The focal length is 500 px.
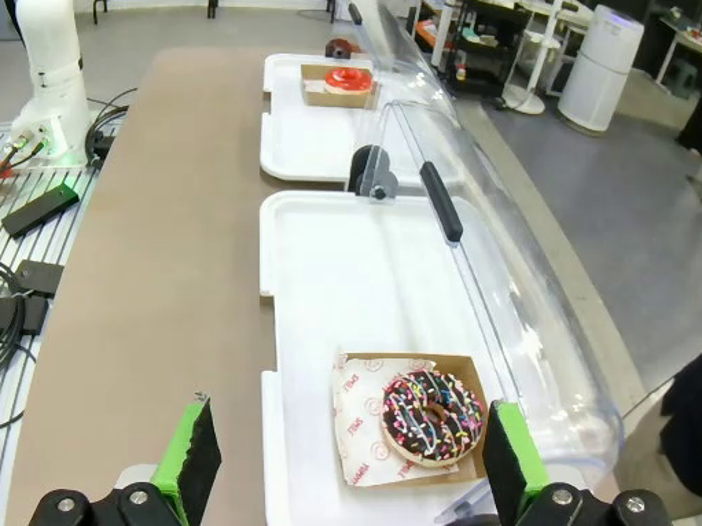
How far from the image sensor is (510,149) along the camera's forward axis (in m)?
2.793

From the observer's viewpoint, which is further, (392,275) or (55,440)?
(392,275)

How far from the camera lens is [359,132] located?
79.5cm

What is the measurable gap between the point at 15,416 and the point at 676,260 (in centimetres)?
285.4

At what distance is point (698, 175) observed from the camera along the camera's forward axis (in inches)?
125.43

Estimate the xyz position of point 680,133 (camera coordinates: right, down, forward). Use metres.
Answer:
(2.882, -1.128, 3.573)

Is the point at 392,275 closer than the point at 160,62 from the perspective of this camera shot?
Yes

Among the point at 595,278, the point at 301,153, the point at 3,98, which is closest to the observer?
the point at 301,153

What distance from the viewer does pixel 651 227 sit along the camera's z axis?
8.174 feet

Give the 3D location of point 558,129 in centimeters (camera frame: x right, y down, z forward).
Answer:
(143.4, -91.7, 314.4)

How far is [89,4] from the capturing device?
354.5 centimetres

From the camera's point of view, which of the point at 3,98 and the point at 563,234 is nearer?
the point at 563,234

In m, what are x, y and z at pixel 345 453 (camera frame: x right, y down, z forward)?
(-0.004, 0.169, 0.417)

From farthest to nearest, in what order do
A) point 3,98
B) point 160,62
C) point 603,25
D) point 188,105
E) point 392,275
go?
point 603,25 > point 3,98 > point 160,62 > point 188,105 > point 392,275

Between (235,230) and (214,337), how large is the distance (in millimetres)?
169

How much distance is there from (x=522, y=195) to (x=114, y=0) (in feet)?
12.425

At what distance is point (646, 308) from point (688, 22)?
163.87 inches

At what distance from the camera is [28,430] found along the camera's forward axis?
1.261 feet

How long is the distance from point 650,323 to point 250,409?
6.769 ft

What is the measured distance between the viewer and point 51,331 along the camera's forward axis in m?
0.466

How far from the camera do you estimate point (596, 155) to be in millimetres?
2976

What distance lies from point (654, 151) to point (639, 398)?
97.06 inches

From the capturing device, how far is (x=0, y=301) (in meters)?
0.621
